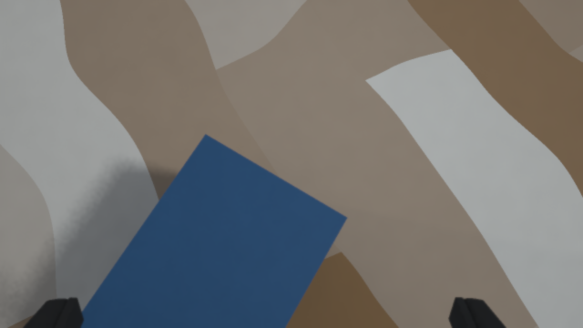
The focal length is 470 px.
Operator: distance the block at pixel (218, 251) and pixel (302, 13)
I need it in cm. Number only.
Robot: 11.8
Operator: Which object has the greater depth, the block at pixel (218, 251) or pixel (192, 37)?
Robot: pixel (192, 37)
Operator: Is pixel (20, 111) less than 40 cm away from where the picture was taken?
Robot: yes
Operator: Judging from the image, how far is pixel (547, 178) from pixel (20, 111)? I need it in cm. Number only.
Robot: 20.2
